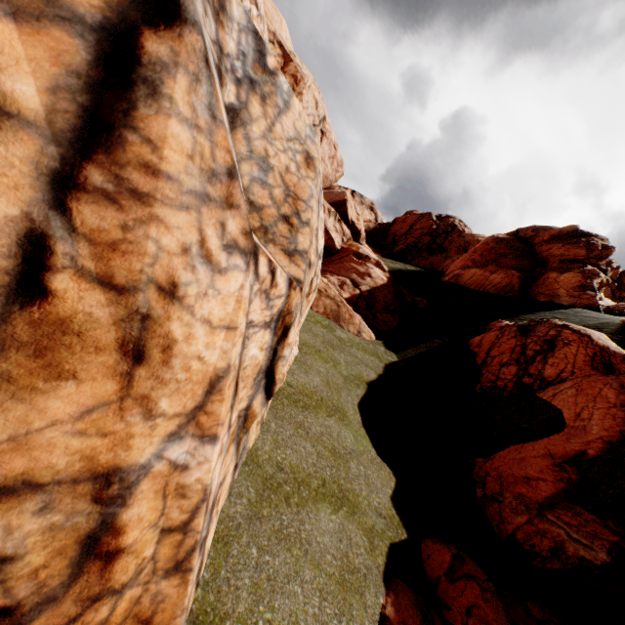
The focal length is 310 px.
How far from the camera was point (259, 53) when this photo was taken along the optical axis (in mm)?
5805

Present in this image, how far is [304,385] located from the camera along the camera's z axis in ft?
34.7

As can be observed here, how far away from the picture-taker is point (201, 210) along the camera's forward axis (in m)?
3.64

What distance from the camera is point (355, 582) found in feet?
20.7

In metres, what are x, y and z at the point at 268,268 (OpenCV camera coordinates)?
(-0.70, -0.70, 4.93)

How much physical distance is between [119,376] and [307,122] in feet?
21.0

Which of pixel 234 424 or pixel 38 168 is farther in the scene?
pixel 234 424

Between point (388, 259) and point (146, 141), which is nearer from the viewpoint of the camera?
point (146, 141)

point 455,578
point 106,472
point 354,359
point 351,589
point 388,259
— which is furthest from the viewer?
point 388,259

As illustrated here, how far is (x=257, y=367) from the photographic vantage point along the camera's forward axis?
562cm

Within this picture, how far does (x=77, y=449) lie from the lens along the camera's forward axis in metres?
3.08

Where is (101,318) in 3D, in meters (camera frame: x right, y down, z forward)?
(-2.05, 0.06, 3.02)

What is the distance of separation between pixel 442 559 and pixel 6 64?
1099 centimetres

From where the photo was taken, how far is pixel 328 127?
69688mm

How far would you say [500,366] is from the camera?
14.2m

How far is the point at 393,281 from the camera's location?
2433 centimetres

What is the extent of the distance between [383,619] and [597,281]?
26783mm

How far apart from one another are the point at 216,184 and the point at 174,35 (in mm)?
1376

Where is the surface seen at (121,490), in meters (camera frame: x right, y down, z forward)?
(-2.10, 1.96, 3.44)

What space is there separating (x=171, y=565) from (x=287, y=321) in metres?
3.94

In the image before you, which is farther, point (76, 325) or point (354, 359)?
point (354, 359)

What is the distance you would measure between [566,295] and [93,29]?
94.1 ft

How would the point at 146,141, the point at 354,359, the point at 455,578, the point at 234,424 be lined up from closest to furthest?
the point at 146,141 → the point at 234,424 → the point at 455,578 → the point at 354,359
